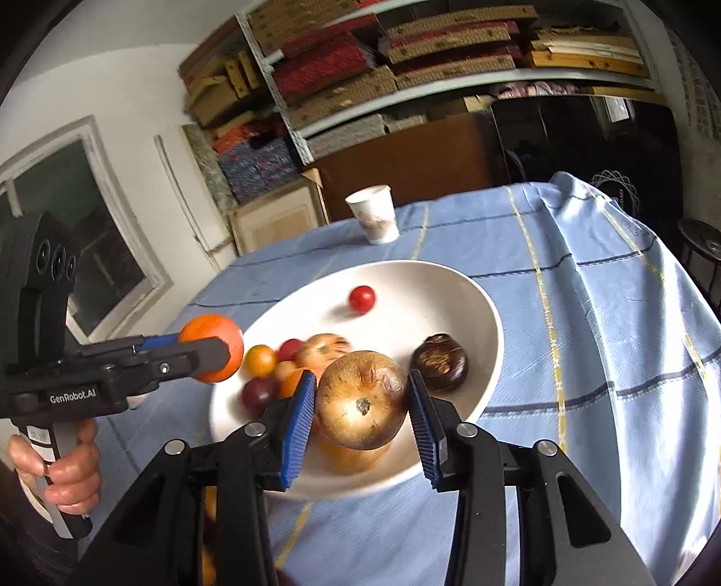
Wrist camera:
**Report the vector from the camera to the paper cup as three numbers in m, with axes x right, y down, z forward.**
[0.015, -0.158, 0.405]

